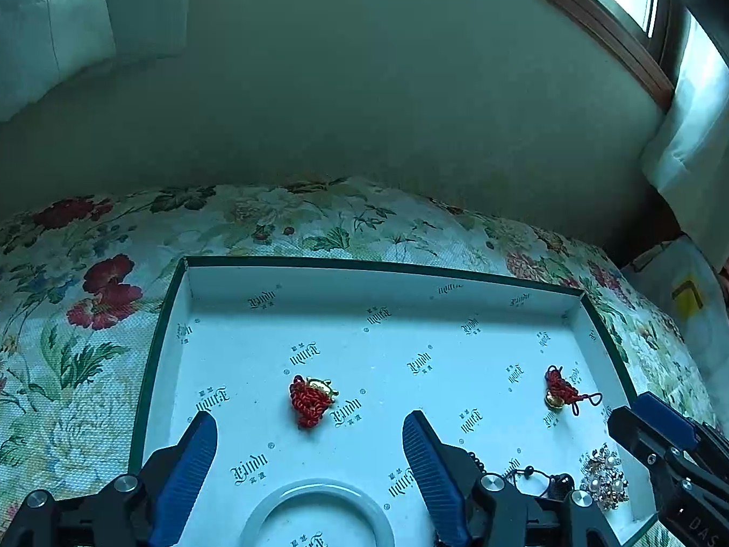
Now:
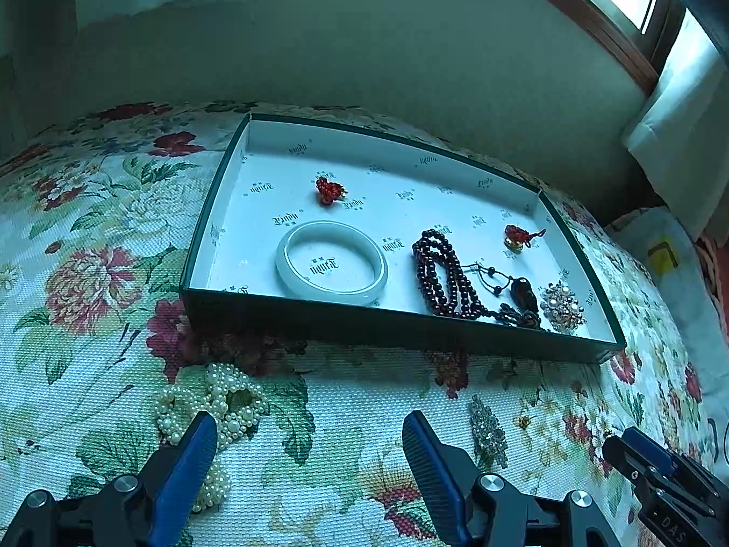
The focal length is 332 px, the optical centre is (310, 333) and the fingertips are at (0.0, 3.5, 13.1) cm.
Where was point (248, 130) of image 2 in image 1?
[188, 280]
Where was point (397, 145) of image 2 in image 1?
[405, 276]
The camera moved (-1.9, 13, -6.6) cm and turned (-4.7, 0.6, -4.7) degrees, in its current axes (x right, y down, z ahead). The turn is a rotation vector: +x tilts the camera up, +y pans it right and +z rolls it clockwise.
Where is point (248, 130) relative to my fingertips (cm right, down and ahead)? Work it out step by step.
Same point in image 1: (188, 280)
Lens distortion: too large to triangulate
Depth by eye ≈ 25.4 cm
Right of the camera ≈ -5.5 cm
Down from the camera ≈ -18.3 cm
From the fingertips = (right, down, depth) - fingertips = (-5.5, -18.3, 25.4) - (0.0, 3.5, 13.1) = (-5.5, -21.8, 12.3) cm
If I closed now, would that point be between the fingertips? no
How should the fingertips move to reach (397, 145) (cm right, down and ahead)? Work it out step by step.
Same point in image 1: (405, 276)
Lens distortion: too large to triangulate
Depth by eye ≈ 27.1 cm
Right of the camera ≈ 8.3 cm
Down from the camera ≈ -17.9 cm
From the fingertips = (right, down, depth) - fingertips = (8.3, -17.9, 27.1) - (0.0, 3.5, 13.1) = (8.3, -21.4, 14.0) cm
If I closed now, would that point be between the fingertips? no
